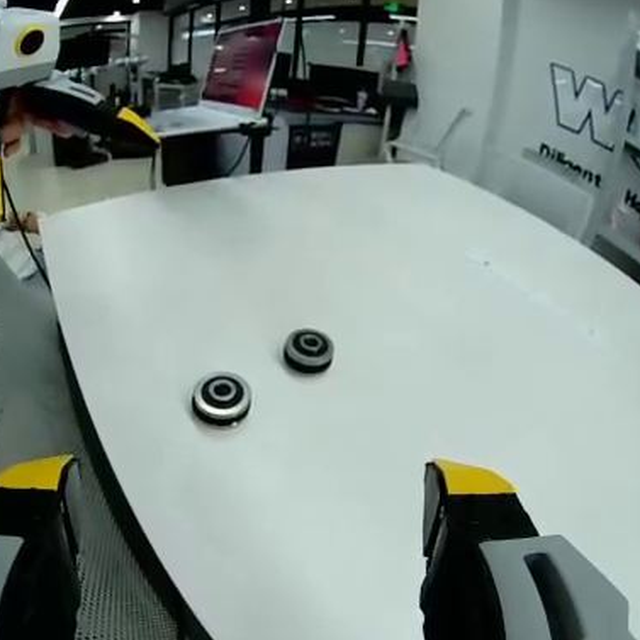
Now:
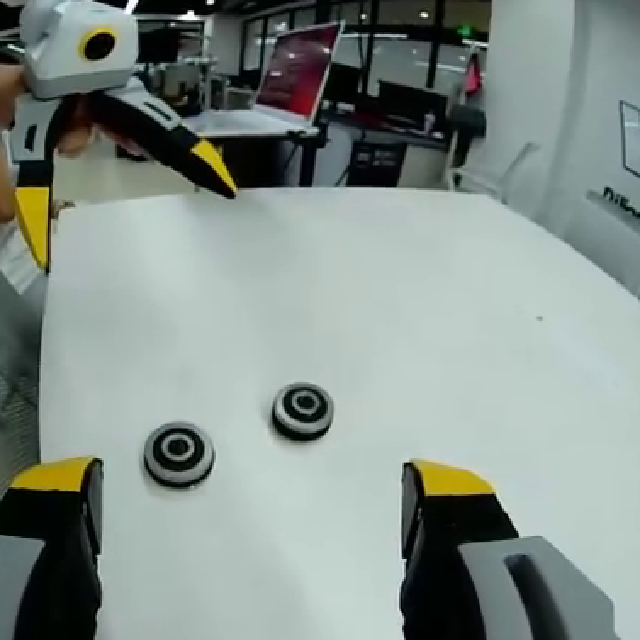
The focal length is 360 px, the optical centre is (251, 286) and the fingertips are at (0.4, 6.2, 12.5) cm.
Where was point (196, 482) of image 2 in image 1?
[238, 419]
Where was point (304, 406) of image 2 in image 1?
[310, 345]
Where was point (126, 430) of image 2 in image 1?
[166, 387]
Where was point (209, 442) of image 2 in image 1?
[245, 384]
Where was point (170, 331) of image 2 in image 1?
[170, 302]
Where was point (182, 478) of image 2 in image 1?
[227, 415]
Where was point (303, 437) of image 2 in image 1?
[312, 369]
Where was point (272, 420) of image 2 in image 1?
[284, 358]
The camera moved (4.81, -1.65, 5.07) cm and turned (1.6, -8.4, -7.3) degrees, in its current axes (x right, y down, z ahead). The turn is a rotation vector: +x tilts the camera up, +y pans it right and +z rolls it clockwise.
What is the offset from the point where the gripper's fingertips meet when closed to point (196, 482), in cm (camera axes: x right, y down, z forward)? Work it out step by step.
Same point in image 1: (238, 419)
Lens distortion: too large to triangulate
Estimated depth ~ 19.0 cm
Right of the camera ~ -3.3 cm
Down from the camera ~ 11.7 cm
From the fingertips = (right, down, depth) - fingertips = (-3.3, 11.7, 19.0) - (0.4, 6.2, 12.5) = (-3.7, 5.5, 6.5) cm
If I closed now, would that point be between the fingertips? no
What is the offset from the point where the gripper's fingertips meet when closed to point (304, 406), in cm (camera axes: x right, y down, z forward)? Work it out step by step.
Same point in image 1: (310, 345)
Lens distortion: small
Without the rotation = (310, 345) rotated by (-1.6, 8.4, 7.3) degrees = (357, 368)
Disparity in x = 357 - 304 = 53 px
Pixels from centre = 357 - 251 = 106 px
Depth = (focal length * move right - pixels from centre * move ahead) / disparity = (360 * 4.81 - 106 * 5.07) / 53 = (1731.6 - 537.42) / 53 = 1194.18 / 53 = 22.5 cm
Right of the camera ~ 3.5 cm
Down from the camera ~ 7.8 cm
From the fingertips = (right, down, depth) - fingertips = (3.5, 7.8, 22.5) - (0.4, 6.2, 12.5) = (3.1, 1.6, 10.0) cm
If I closed now, would that point be between the fingertips? no
